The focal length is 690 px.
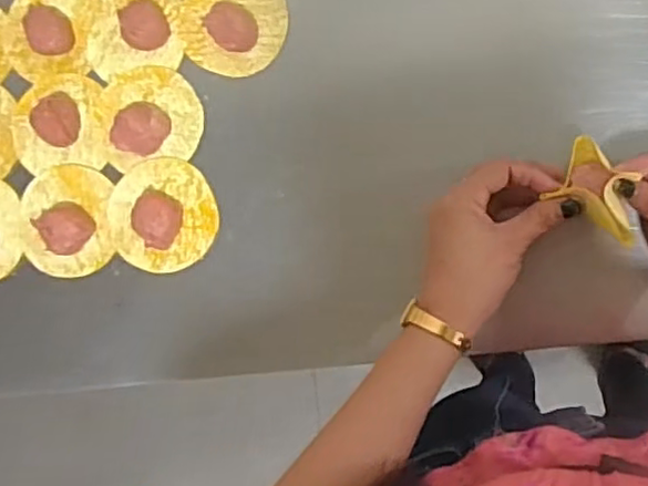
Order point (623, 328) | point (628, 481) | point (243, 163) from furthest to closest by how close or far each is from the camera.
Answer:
point (243, 163) > point (623, 328) > point (628, 481)

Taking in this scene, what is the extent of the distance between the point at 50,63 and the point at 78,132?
0.200ft

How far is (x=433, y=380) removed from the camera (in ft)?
1.317

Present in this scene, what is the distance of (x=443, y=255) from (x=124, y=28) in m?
0.303

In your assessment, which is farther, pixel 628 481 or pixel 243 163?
pixel 243 163

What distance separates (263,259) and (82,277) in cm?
13.8

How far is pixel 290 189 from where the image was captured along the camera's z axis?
0.538 metres

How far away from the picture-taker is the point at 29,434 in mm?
2137

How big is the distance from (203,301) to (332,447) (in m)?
0.198

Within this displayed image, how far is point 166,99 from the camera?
545mm

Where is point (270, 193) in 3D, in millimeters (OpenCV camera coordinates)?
(-36, -40, 540)

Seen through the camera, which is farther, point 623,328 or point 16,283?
point 16,283

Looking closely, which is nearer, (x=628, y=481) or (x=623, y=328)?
(x=628, y=481)

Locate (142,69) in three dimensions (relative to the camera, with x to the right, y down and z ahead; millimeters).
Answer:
(-135, -137, 553)

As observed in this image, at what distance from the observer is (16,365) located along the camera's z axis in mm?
608

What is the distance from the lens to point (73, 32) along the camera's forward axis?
0.564 metres

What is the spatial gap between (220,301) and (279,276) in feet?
0.151

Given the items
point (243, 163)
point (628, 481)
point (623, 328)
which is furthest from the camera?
point (243, 163)

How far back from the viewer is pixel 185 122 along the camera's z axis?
541mm

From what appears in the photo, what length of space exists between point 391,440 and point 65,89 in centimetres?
37.3

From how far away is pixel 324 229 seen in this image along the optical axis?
538 mm

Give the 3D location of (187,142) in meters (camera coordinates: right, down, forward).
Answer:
(-0.098, -0.079, 0.542)

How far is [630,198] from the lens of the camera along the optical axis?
0.403 meters
